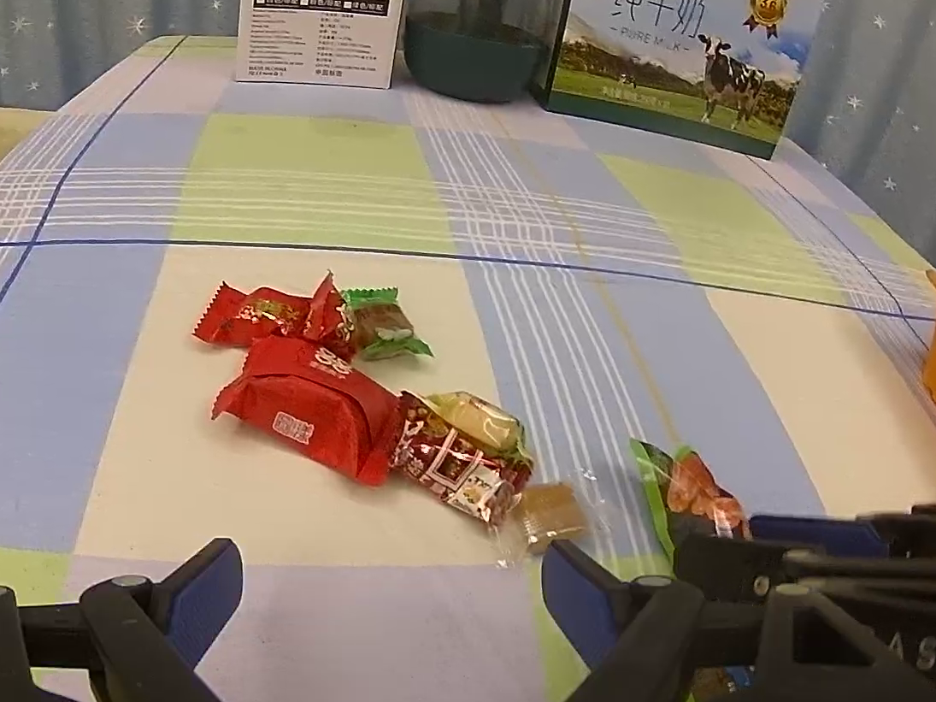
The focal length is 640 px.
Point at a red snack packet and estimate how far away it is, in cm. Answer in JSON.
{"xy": [293, 388], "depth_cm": 21.2}
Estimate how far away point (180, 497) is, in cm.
20.3
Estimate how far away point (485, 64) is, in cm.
48.9
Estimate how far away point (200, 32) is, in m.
0.824
